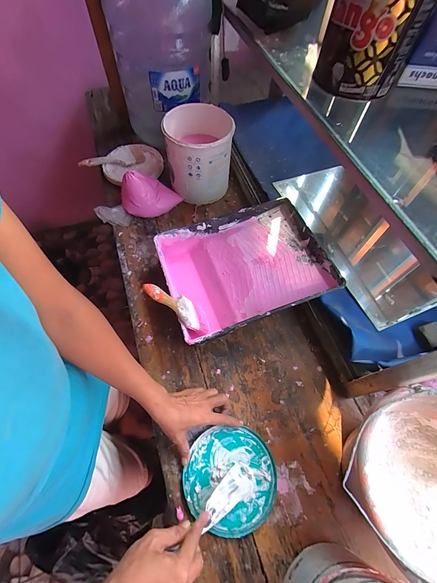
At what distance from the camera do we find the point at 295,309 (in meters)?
0.611

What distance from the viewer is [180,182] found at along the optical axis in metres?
0.740

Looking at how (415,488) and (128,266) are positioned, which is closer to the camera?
(415,488)

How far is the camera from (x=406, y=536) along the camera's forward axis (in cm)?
40.4

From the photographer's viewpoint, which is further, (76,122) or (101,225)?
(101,225)

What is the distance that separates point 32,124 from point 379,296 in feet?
5.374

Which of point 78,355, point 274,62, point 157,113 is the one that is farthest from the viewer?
point 157,113

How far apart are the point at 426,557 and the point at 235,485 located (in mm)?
286

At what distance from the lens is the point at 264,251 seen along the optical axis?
642 millimetres

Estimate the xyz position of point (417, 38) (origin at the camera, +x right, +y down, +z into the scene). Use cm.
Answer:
(31.6, -40.3, 42.3)

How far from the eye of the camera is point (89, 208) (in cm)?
142.9

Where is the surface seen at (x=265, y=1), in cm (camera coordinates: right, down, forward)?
(9.9, -60.8, 55.7)

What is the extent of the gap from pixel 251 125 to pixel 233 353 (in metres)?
0.782

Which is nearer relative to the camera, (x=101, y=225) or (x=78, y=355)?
(x=78, y=355)

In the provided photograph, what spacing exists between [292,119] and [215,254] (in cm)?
58.3

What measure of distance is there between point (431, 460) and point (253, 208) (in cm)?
60.2

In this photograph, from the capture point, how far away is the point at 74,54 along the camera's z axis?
37.52 inches

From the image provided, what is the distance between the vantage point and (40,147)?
122.7 cm

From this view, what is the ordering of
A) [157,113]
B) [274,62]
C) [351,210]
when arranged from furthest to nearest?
[351,210] > [157,113] > [274,62]

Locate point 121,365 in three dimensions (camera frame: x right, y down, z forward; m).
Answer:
(-0.138, 0.105, 0.378)

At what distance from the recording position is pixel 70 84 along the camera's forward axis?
1.042 meters

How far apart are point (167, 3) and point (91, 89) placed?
1.938 feet

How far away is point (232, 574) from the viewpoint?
0.411 metres
